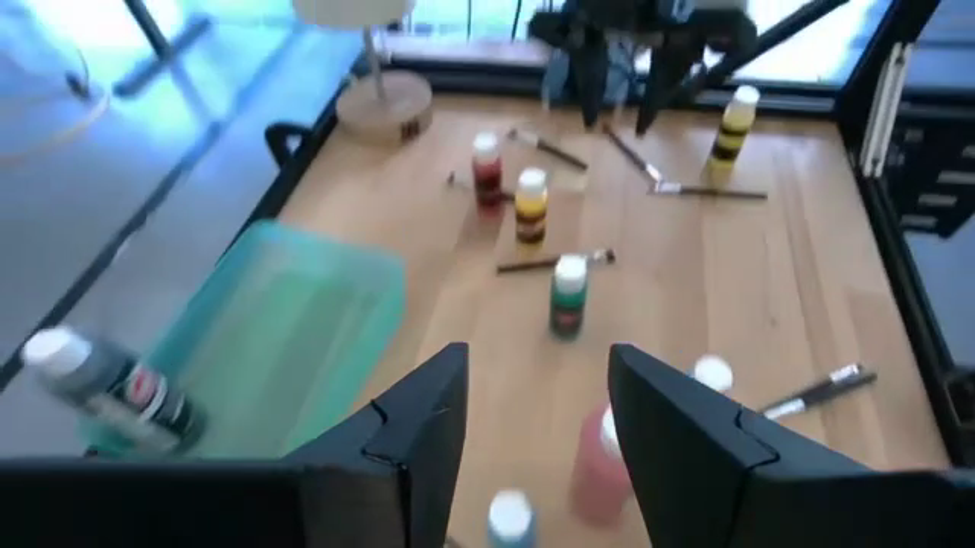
- If the white cap @ (55,350) stays put, which way does the pink bottle @ (600,493) go to reach it, right or left?
- left
- Which way, up or down in the image, would the pink bottle @ (600,493) have to slide to end up at the white cap @ (55,350)?
- up
- Is the gripper's fingertip position past the pink bottle @ (600,493) after moving 400 millimetres forward? Yes or no?
- yes
